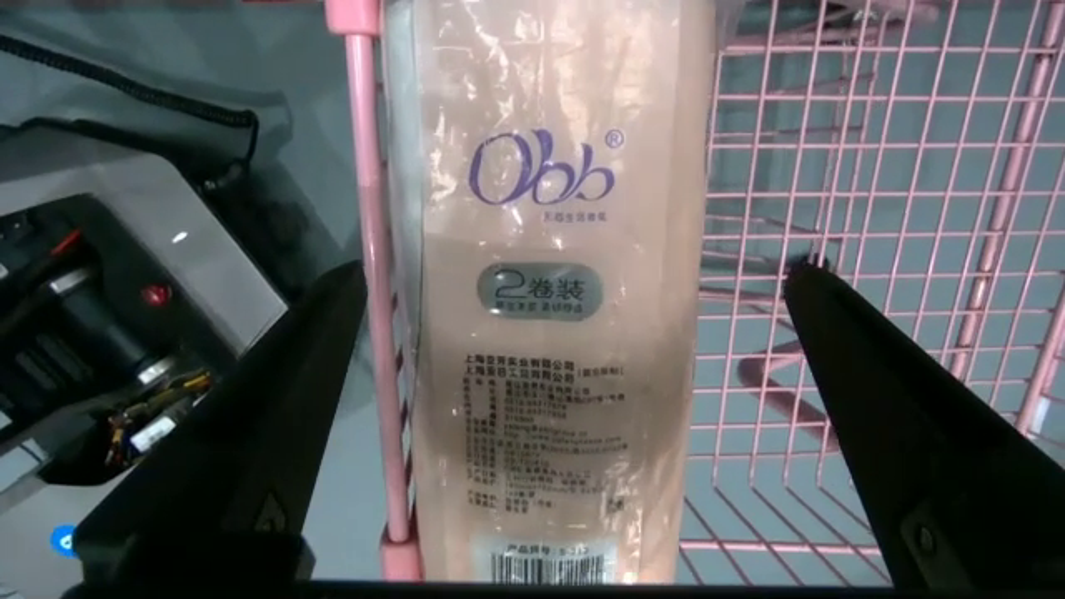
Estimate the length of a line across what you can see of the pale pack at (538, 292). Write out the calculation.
Physical size ≈ 7.0 cm
Edge pixels: (410, 292), (698, 292)
Size in pixels = 698 - 410 = 288 px
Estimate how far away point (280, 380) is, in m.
0.089
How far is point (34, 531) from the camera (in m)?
0.741
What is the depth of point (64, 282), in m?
0.664
